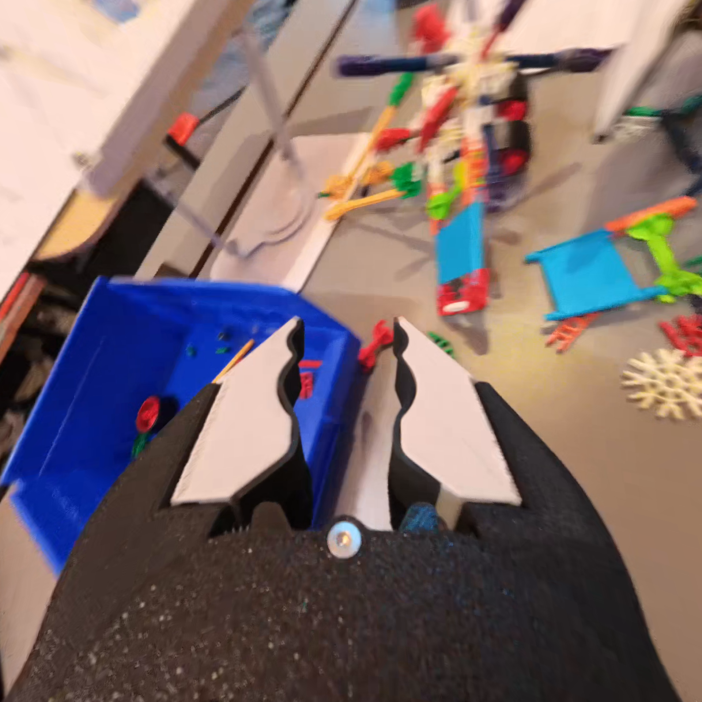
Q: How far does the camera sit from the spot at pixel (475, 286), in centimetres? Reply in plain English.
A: Around 17.4 centimeters.
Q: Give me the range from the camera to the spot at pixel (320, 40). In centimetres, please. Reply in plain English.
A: Its depth is about 45.4 centimeters.
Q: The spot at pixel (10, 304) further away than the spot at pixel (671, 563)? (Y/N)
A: Y
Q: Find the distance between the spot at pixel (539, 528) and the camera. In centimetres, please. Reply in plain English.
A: Roughly 5.6 centimeters.
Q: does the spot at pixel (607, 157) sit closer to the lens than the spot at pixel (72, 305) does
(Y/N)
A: Y
